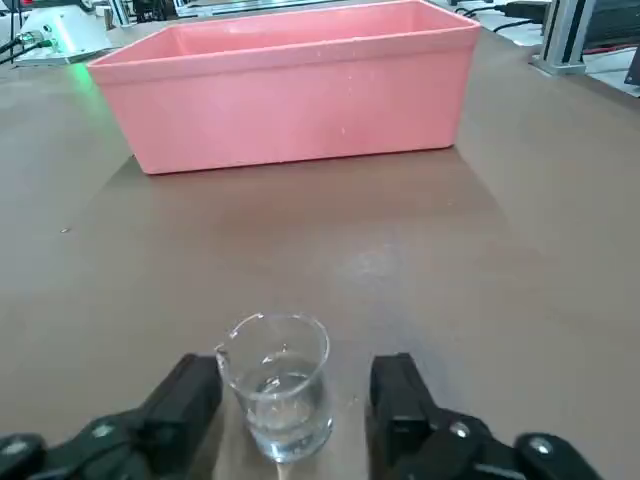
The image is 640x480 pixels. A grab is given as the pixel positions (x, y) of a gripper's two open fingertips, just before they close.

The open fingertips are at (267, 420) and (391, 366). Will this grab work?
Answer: No

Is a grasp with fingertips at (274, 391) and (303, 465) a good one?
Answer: Yes

